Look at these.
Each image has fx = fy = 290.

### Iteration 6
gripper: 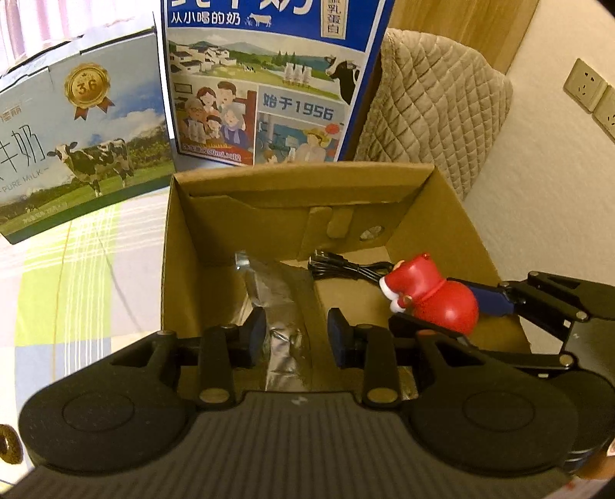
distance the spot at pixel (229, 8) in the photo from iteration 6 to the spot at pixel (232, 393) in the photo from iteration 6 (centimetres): 29.1

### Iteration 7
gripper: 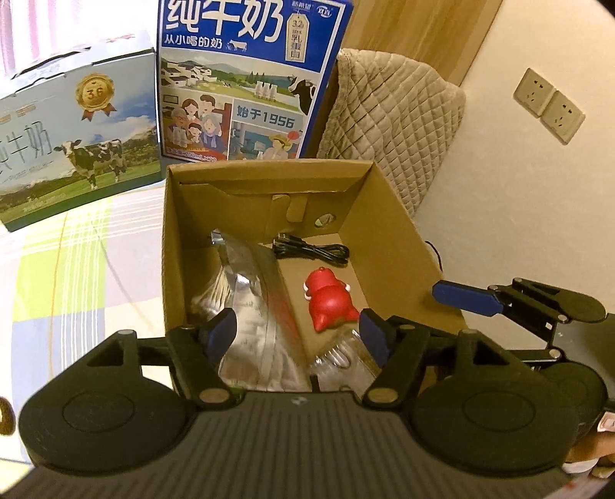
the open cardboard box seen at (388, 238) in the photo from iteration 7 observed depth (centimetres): 28.7
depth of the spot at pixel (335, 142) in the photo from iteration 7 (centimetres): 49.9

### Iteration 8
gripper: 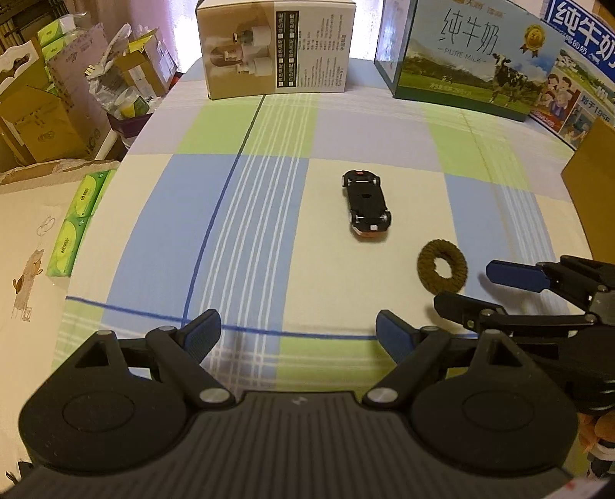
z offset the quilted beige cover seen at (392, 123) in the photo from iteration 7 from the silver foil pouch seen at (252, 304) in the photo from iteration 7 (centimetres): 29.6

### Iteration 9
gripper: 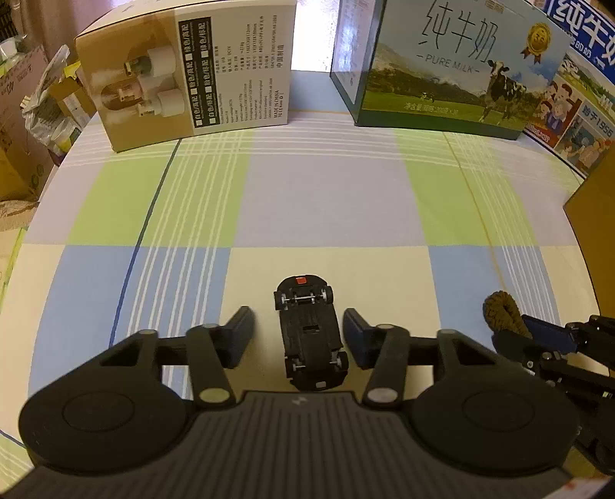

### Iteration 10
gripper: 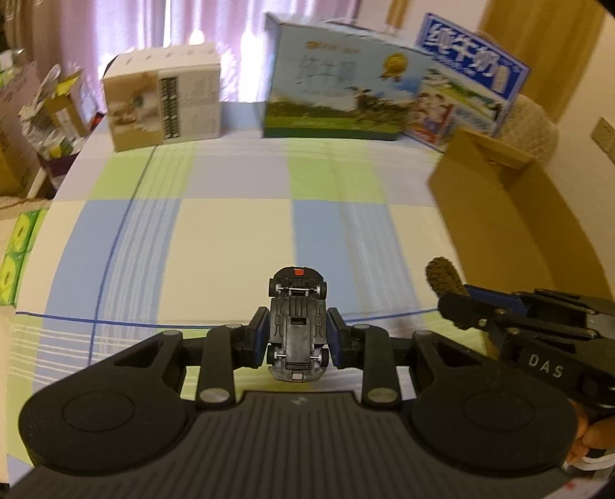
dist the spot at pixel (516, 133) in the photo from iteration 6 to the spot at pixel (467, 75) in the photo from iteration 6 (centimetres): 22.8
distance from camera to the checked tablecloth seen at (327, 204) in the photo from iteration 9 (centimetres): 21.8
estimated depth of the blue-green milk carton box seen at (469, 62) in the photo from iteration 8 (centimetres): 28.0
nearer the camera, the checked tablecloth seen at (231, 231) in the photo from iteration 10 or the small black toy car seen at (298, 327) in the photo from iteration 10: small black toy car
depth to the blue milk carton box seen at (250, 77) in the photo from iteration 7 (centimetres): 29.4
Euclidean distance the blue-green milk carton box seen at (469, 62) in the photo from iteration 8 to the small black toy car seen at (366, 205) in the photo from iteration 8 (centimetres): 28.8
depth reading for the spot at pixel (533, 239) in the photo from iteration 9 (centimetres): 21.9
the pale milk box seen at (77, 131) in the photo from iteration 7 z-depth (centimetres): 23.8
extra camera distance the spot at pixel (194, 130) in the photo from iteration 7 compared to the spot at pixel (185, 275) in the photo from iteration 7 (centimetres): 5.8
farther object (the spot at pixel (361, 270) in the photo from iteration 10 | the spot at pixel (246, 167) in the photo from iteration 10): spot at pixel (246, 167) in the photo from iteration 10
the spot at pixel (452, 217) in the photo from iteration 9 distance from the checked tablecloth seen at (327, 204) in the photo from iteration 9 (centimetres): 11.1
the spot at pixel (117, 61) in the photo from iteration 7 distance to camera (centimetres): 20.7
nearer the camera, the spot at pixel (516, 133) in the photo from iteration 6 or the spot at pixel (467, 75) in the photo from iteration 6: spot at pixel (467, 75) in the photo from iteration 6
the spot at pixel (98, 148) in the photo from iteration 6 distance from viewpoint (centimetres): 23.3
